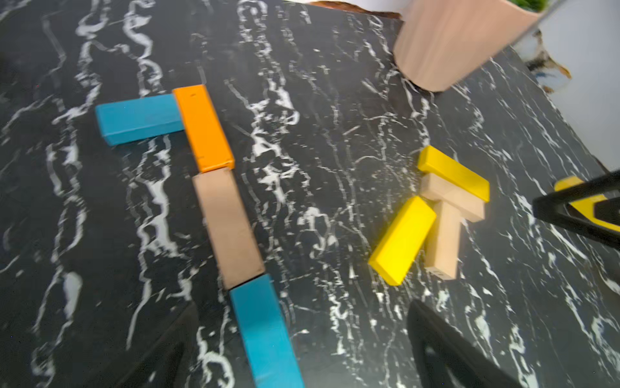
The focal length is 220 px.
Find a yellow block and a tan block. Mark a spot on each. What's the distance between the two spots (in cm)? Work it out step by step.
Yellow block: pixel (395, 253), depth ≈ 20.3 cm
Tan block: pixel (231, 236), depth ≈ 17.1 cm
Gap across the image ≈ 14.4 cm
Depth gap = 20.3 − 17.1 = 3.2 cm
Distance = √(gap across the image² + depth gap²) = √(14.4² + 3.2²) = 14.8 cm
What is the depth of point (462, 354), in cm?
6.7
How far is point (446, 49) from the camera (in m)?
0.27
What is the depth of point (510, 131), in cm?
36.1
